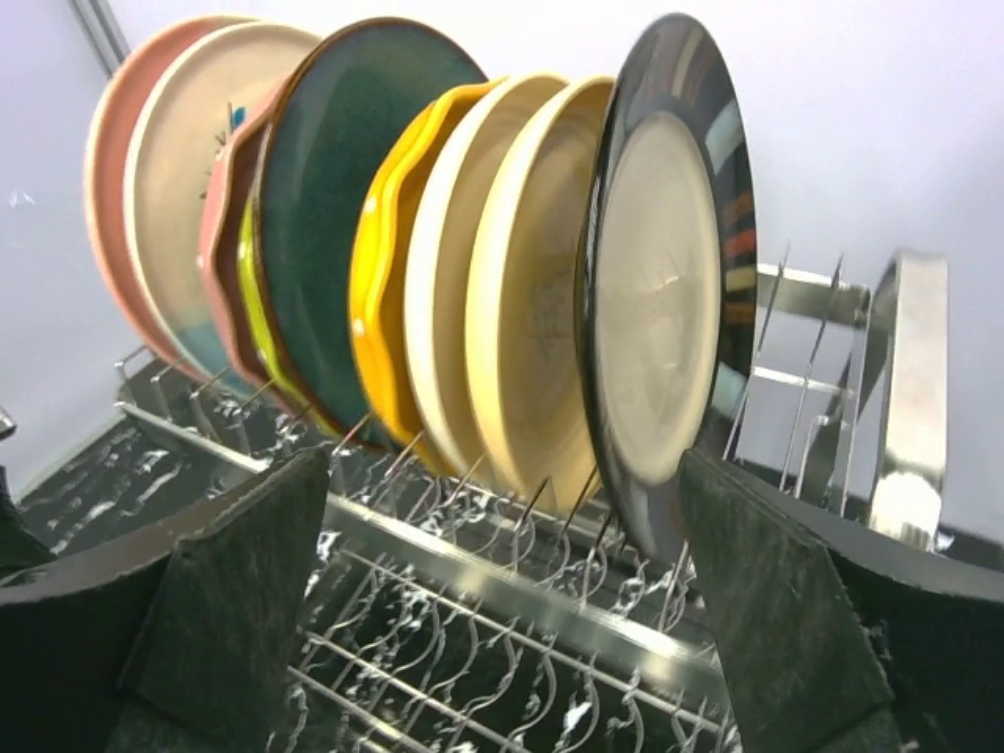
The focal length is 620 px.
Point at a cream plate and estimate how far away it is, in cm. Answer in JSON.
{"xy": [465, 168], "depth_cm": 22.3}
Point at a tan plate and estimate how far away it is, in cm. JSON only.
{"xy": [521, 286], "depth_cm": 22.9}
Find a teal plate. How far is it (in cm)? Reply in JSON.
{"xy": [378, 71], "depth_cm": 27.9}
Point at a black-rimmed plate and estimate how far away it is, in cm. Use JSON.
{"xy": [667, 281], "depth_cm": 27.6}
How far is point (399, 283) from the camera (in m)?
0.23
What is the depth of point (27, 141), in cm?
73.0
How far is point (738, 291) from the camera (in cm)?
34.1
